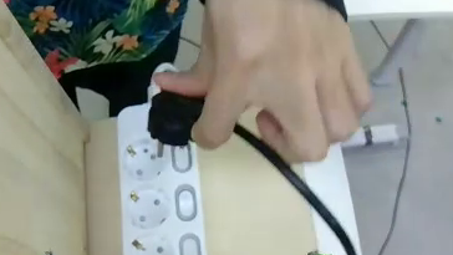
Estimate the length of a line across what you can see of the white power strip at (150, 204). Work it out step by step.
Actual span ≈ 6.6 cm
Endpoints: (122, 206), (200, 201)
Apparent span = sqrt((200 - 122)^2 + (206 - 201)^2) = 78 px
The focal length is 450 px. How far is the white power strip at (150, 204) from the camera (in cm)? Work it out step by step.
Depth = focal length * actual span / apparent span = 450 * 6.6 / 78 = 38.1 cm
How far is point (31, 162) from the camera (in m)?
0.284
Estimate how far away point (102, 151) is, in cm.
43.2
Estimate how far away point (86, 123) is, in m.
0.436
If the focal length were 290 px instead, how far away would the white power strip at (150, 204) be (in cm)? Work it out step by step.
Depth = focal length * actual span / apparent span = 290 * 6.6 / 78 = 24.5 cm
